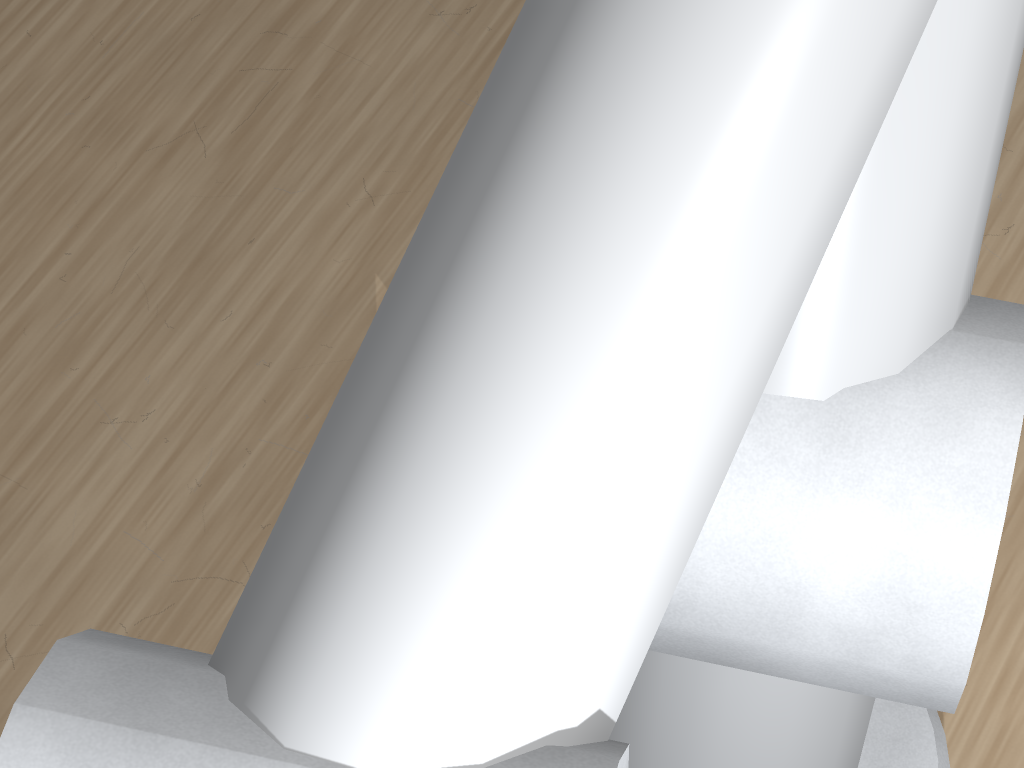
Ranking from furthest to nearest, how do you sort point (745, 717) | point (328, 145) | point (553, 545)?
1. point (328, 145)
2. point (745, 717)
3. point (553, 545)

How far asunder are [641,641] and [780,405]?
103 millimetres

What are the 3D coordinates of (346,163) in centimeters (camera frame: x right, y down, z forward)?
(-5.7, -7.6, 90.9)

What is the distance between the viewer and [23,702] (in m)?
0.466

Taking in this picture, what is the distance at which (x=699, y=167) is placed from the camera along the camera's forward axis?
48.4 cm

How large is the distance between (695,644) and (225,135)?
0.371 m

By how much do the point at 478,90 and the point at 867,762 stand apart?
30.8 cm

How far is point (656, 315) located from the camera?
1.575 ft

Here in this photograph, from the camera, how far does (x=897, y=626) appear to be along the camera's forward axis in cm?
58.2

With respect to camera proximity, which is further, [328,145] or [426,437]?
[328,145]

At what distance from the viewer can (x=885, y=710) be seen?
74.3cm

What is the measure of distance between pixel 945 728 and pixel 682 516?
31.5 centimetres

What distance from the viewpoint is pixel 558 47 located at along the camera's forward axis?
0.497 meters

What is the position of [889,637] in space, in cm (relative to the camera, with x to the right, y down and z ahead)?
(8.4, 5.6, 58.5)

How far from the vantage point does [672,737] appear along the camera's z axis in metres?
0.665

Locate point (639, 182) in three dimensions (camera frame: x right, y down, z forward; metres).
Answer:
(0.023, -0.037, 0.482)

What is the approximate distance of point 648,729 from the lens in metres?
0.670

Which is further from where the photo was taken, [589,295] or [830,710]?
[830,710]

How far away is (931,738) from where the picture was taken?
0.738 m

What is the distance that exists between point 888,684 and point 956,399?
7.0cm

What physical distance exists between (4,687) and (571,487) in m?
0.356

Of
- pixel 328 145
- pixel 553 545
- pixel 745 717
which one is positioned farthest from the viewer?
pixel 328 145
